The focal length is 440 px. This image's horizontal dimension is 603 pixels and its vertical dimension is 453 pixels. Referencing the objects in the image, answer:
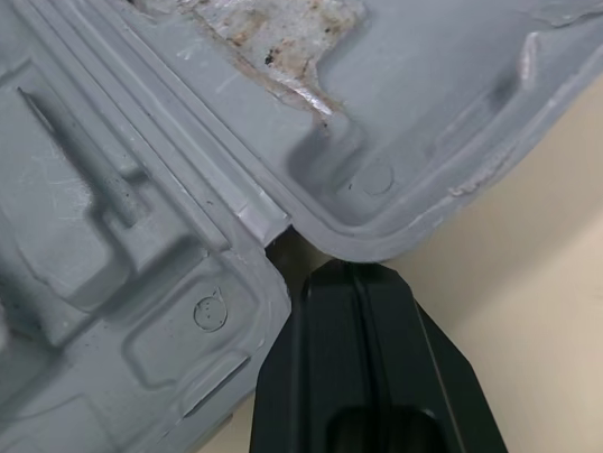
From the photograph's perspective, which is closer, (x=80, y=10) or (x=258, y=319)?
(x=258, y=319)

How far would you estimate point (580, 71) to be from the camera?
3.26 inches

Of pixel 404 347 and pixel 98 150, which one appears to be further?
pixel 98 150

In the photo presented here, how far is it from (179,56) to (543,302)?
0.10 m

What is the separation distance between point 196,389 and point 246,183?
4.5 centimetres

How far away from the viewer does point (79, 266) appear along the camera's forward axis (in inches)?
3.73

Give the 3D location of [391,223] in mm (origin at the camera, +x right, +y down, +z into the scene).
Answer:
(17, -1, 84)

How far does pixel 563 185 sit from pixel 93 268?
10.5 cm

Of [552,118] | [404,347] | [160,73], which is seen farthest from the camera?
[160,73]

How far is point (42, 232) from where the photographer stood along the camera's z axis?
9.9 cm

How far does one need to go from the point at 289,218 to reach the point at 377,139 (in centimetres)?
2.9

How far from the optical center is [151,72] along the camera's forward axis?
4.15 inches

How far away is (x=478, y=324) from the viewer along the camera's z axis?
9.4 centimetres

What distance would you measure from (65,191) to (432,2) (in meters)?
0.10

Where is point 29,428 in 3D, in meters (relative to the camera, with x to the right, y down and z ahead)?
(-0.063, 0.047, 0.101)

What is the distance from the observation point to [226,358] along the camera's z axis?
93 millimetres

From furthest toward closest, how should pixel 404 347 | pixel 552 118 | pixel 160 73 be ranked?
1. pixel 160 73
2. pixel 552 118
3. pixel 404 347

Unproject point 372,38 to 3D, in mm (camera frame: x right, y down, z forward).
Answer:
(18, -47, 109)

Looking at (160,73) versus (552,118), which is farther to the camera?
(160,73)

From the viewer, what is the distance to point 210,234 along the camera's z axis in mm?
93

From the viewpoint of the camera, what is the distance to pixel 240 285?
95mm

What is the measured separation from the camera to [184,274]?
0.326ft

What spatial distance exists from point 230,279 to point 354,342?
0.130ft
